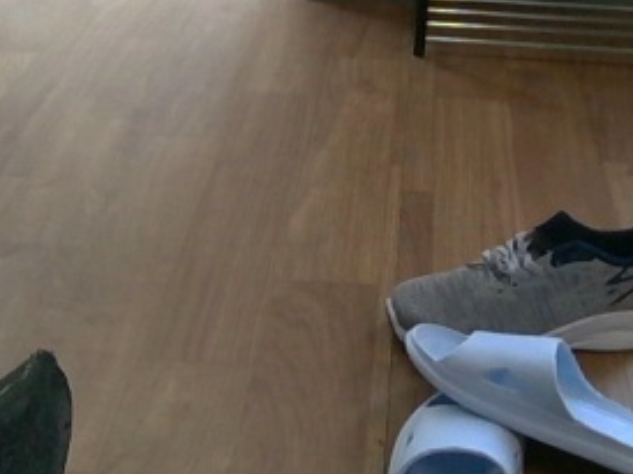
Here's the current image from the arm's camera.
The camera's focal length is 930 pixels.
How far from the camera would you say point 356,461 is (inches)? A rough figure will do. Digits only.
29

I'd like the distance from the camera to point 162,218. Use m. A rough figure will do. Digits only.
1.01

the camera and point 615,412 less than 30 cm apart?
Nope

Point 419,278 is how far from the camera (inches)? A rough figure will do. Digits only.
33

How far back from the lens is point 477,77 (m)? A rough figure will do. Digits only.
1.31

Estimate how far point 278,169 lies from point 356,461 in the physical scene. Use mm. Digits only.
446

